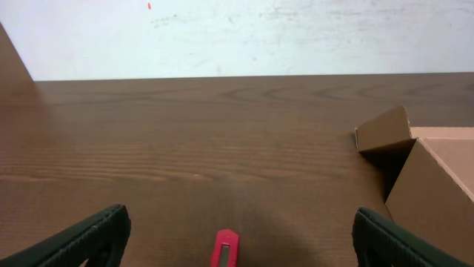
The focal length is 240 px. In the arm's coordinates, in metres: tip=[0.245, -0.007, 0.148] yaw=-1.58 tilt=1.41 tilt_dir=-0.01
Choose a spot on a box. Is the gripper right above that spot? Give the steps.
Box: at (430, 200)
Going straight down, the gripper lands: below the picture
Offset right in the picture ~ 0.170 m
Offset up in the picture ~ 0.083 m
Picture right, in the arm's axes = (cos(yaw), sin(yaw)) = (cos(-1.58), sin(-1.58)) = (-0.009, -1.000)
Picture up, in the arm's axes = (-sin(yaw), cos(yaw)) = (1.000, -0.009)
Move = offset right * picture right + offset up * picture up = 0.170 * (-0.009, -1.000) + 0.083 * (1.000, -0.009) = (0.081, -0.171) m
Goal = tip + move = (0.245, -0.007) + (0.081, -0.171) = (0.326, -0.178) m
Distance to move = sqrt(0.081**2 + (-0.171)**2) = 0.189 m
Lined up (within 0.02 m)? 0.189 >= 0.02, so no
